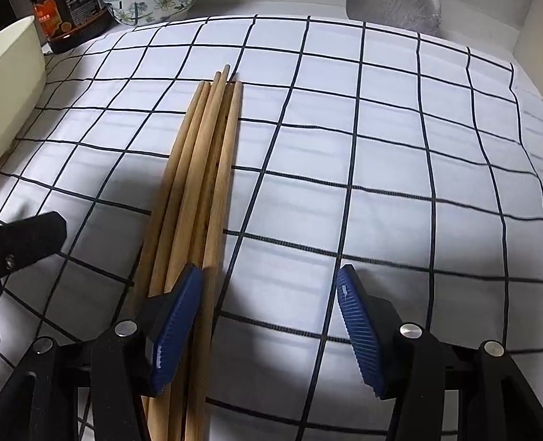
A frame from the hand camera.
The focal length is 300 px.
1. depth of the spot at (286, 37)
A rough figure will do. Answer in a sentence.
From the viewpoint of this photo, the spot at (286, 37) is 21 cm away.
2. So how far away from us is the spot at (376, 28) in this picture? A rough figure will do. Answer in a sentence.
By my estimate, the spot at (376, 28) is 20 cm from the camera.
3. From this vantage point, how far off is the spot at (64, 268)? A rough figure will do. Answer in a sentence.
Measured from the camera, the spot at (64, 268) is 14 cm away.
